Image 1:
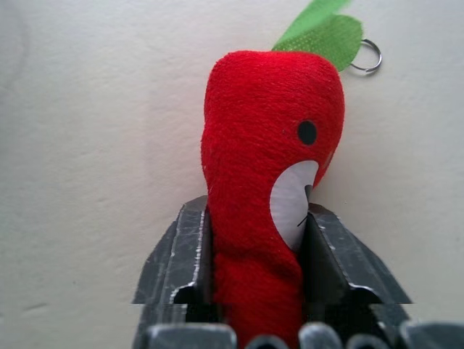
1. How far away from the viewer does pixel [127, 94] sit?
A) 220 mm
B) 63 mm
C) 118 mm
C
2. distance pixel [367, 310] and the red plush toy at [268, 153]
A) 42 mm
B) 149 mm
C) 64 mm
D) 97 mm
A
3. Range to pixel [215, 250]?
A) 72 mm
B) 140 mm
A
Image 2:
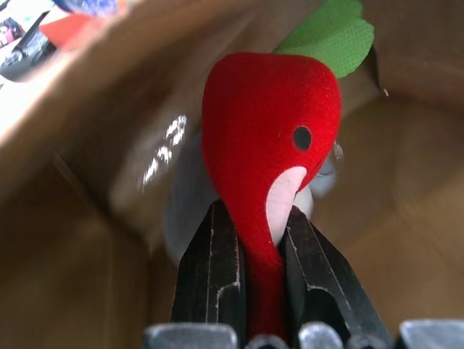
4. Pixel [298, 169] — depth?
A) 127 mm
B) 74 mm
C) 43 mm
B
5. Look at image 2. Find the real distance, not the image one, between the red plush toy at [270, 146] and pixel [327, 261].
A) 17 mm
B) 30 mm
B
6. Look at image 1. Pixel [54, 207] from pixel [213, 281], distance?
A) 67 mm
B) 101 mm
A
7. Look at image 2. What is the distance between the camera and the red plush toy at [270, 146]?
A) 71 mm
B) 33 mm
A
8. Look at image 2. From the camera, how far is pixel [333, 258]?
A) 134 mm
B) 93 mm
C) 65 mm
C
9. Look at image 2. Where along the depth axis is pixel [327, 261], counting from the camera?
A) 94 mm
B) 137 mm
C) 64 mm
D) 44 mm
C
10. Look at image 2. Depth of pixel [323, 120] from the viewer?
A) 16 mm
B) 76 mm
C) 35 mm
B
